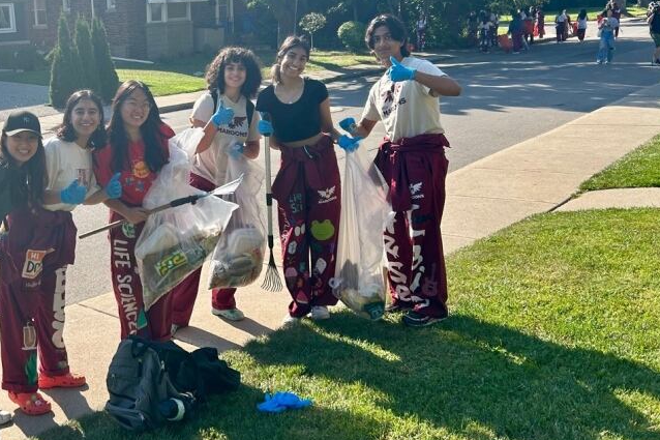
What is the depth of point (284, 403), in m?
4.33
